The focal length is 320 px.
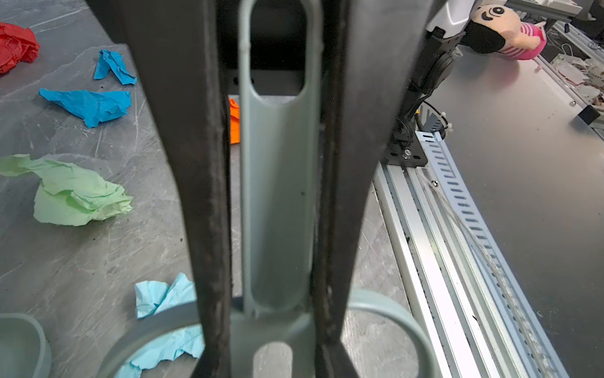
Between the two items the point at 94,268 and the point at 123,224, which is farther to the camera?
the point at 123,224

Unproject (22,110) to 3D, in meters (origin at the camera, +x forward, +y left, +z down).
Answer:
(0.326, 0.317, -0.083)

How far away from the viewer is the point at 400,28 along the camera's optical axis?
64mm

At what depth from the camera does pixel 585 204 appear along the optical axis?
511 millimetres

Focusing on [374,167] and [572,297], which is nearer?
[374,167]

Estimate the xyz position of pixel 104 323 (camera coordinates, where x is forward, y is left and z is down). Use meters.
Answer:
(0.244, 0.154, 0.097)

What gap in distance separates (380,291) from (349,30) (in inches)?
11.85

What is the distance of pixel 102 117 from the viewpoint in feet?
1.11

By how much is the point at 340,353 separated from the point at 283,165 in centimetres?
4.7

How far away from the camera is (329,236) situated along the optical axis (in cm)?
7.2

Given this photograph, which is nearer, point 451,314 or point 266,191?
point 266,191

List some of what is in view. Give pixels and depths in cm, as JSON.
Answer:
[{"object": "brush", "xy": [281, 200], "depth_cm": 8.2}]

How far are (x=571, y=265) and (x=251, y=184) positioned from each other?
492mm

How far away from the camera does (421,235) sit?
0.39 metres

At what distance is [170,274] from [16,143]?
0.21 metres

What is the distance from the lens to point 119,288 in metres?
0.26

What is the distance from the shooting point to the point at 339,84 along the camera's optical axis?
0.07m

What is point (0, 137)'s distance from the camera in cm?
30.1
